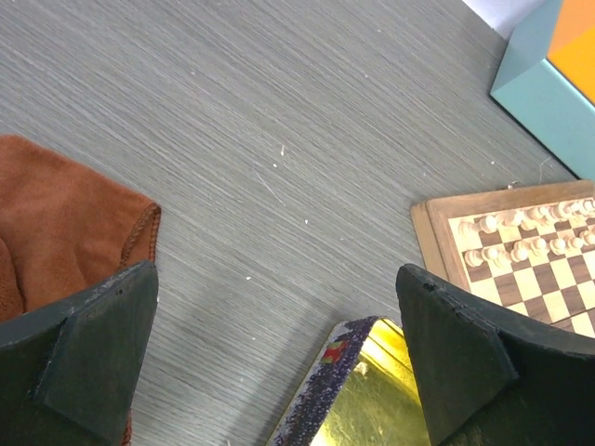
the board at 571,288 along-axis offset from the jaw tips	0.14 m
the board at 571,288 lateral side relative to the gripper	Right
